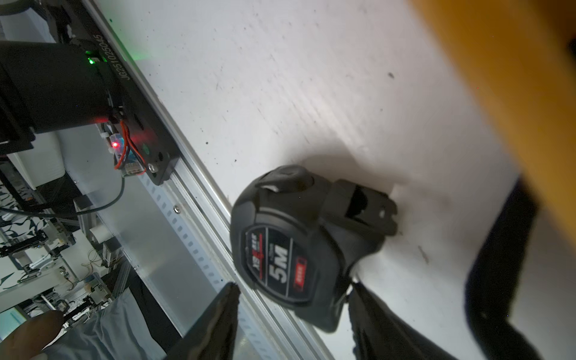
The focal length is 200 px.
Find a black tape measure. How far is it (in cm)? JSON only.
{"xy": [309, 224], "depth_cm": 7.9}
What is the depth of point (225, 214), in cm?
18.3
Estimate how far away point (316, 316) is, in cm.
9.4
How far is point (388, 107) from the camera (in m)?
0.082
